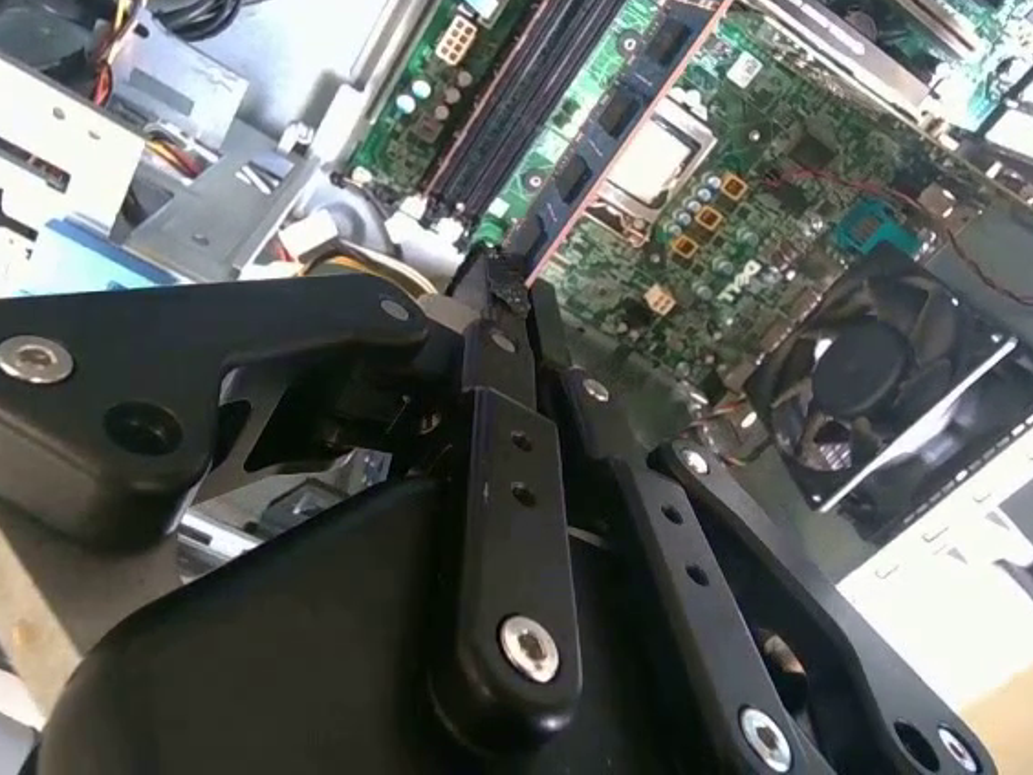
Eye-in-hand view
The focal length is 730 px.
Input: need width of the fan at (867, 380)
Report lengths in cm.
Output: Roughly 9.2 cm.
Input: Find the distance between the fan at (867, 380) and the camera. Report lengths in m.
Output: That's 0.289 m.
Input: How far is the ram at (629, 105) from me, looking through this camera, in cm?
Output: The depth is 16.0 cm.
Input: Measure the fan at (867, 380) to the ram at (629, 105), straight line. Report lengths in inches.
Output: Best guess: 7.5 in.
